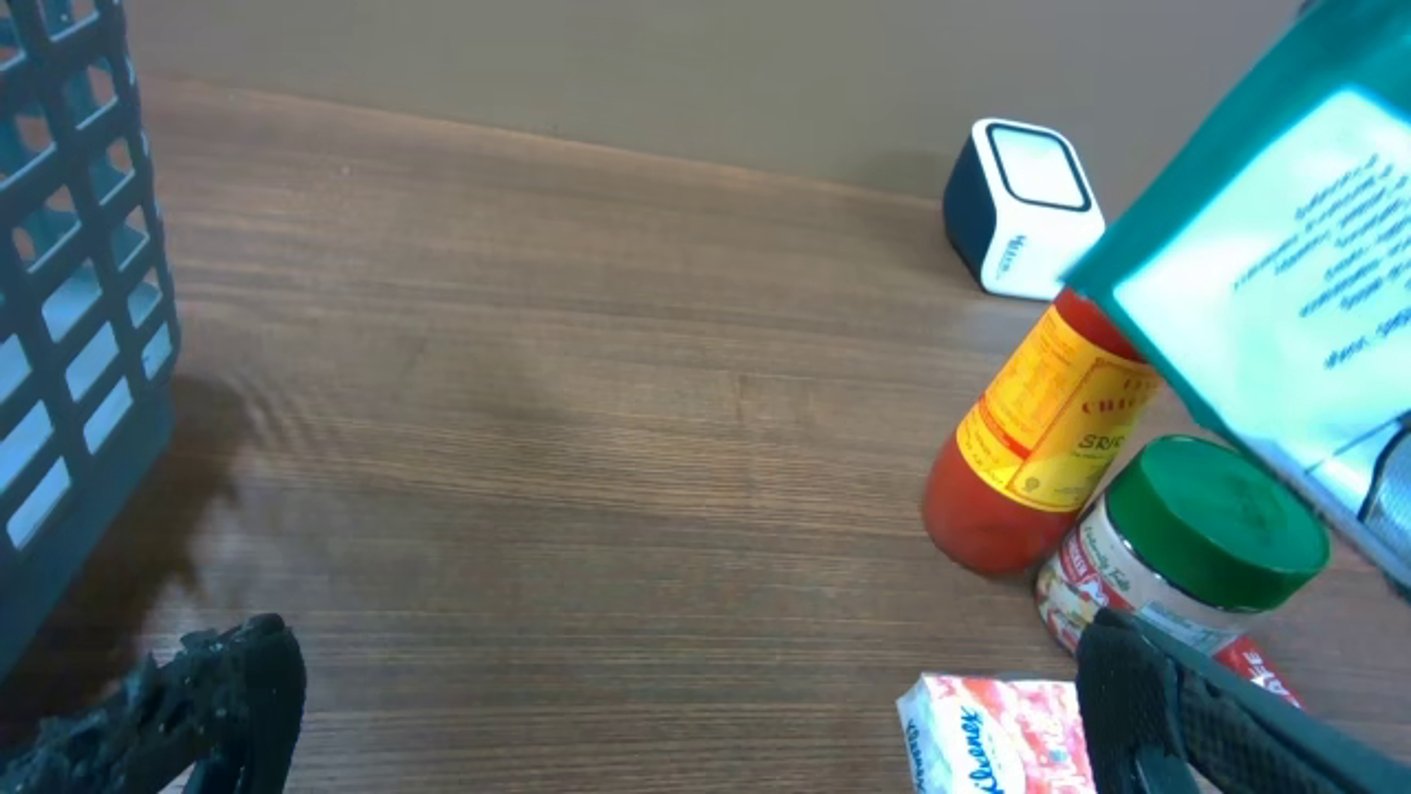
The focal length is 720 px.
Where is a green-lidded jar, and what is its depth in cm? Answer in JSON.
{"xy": [1198, 543], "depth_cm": 24.0}
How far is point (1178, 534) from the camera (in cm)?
24.5
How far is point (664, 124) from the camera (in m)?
0.580
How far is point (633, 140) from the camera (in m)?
0.587
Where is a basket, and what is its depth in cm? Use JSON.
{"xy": [91, 338], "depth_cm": 22.0}
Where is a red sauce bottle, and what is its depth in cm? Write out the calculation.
Location: (1030, 448)
Edge pixels: (979, 400), (1097, 484)
Apparent size = sqrt((1097 - 979)^2 + (484 - 400)^2) = 145 px
True size ≈ 5.5 cm
Depth = focal length * true size / apparent size = 720 * 5.5 / 145 = 27.3 cm
